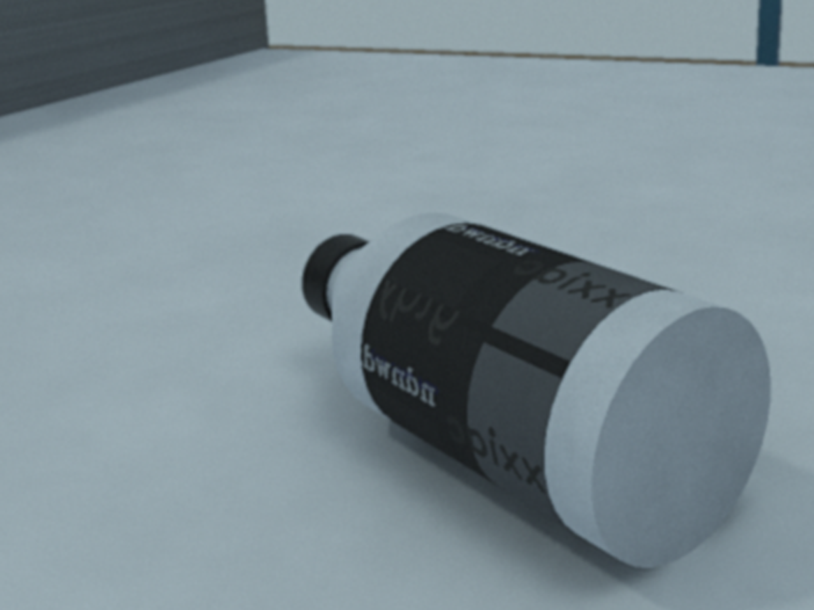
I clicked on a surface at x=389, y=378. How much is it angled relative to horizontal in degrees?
87

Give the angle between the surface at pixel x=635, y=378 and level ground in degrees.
89

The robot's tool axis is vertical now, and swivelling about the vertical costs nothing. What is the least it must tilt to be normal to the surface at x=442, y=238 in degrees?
12

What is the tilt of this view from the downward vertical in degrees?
68

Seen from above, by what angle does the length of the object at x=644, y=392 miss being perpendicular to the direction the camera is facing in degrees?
54

